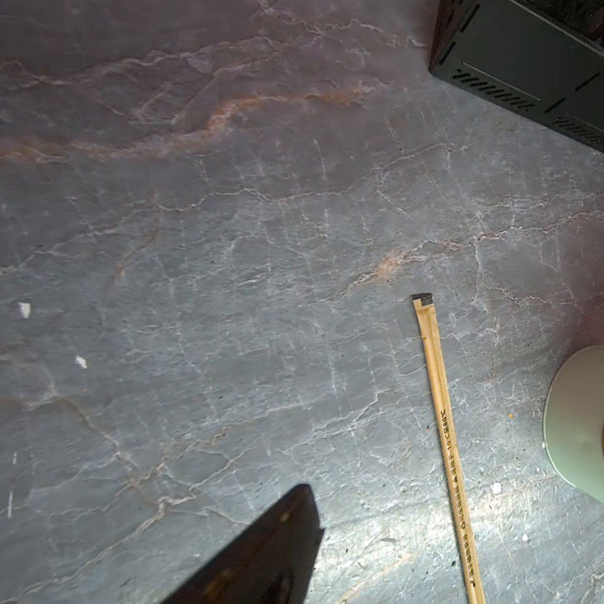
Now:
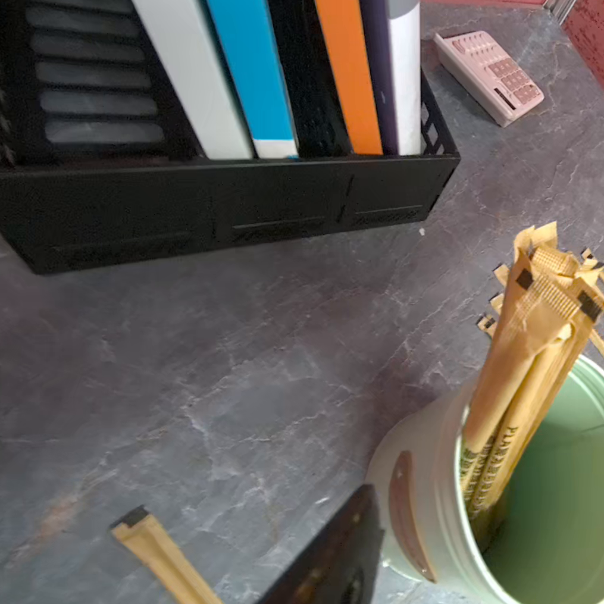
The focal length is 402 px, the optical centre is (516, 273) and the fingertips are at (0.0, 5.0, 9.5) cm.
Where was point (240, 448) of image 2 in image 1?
[494, 293]
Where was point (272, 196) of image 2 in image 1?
out of view
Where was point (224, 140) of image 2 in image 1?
out of view
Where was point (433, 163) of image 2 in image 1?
out of view
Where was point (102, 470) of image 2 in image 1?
[419, 252]
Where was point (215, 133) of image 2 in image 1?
out of view
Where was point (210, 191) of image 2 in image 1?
[589, 79]
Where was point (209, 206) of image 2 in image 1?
[574, 89]
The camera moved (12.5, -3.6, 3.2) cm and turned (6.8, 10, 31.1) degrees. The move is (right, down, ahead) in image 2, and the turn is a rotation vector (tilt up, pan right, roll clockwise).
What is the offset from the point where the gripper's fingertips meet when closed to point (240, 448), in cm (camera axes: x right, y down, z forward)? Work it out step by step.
In image 1: (494, 293)
Lens distortion: small
With the camera's turn undone = (494, 293) rotated by (-6.8, -10, -31.1) degrees = (452, 368)
Disparity in x = 452 − 240 = 212 px
Pixels from centre = 452 − 516 = -64 px
Depth = (focal length × move right − pixels from centre × move ahead) / disparity = (402 × 12.5 − (-64) × 3.2) / 212 = (5025 − (-204.8)) / 212 = 5229.8 / 212 = 24.7 cm
Right of the camera ≈ -17.1 cm
Down from the camera ≈ 10.1 cm
From the fingertips = (right, down, depth) − fingertips = (-17.1, 10.1, 24.7) − (0.0, 5.0, 9.5) = (-17.1, 5.1, 15.2) cm
Would closing now pinch that exact spot? no
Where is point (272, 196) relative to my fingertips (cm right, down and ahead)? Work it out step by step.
In image 1: out of view, so can't triangulate
Depth ≈ 26.1 cm
Right of the camera ≈ -15.9 cm
Down from the camera ≈ -4.7 cm
From the fingertips = (right, down, depth) − fingertips = (-15.9, -4.7, 26.1) − (0.0, 5.0, 9.5) = (-15.9, -9.7, 16.6) cm
Would closing now pinch that exact spot? no
